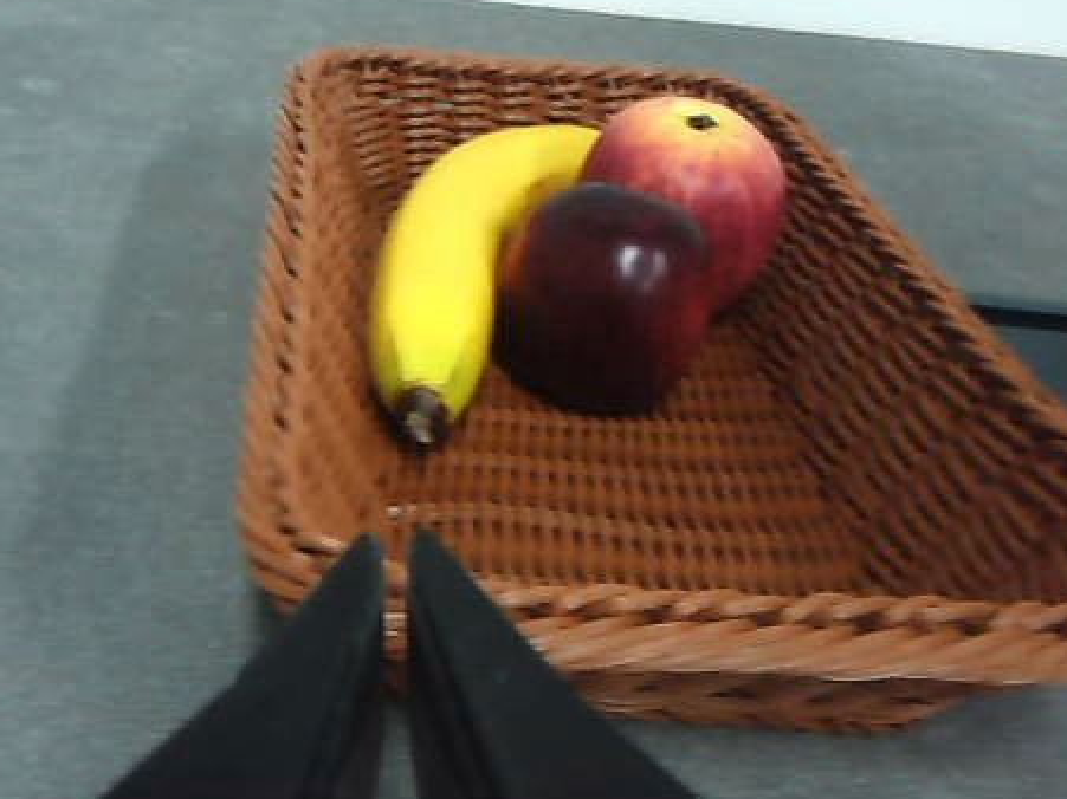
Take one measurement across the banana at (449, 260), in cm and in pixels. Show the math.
Actual size ≈ 3.7 cm
Opposite edges: (386, 230), (493, 281)
Apparent size = √((493 − 386)² + (281 − 230)²) = 119 px
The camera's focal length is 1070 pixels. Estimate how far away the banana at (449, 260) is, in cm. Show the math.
Distance from the camera = focal length × actual size / apparent size = 1070 × 3.7 / 119 = 33.3 cm
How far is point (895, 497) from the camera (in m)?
0.282
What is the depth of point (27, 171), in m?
0.436
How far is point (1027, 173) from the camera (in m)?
0.545
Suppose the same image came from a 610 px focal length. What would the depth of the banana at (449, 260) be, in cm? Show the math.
Distance from the camera = focal length × actual size / apparent size = 610 × 3.7 / 119 = 19.0 cm
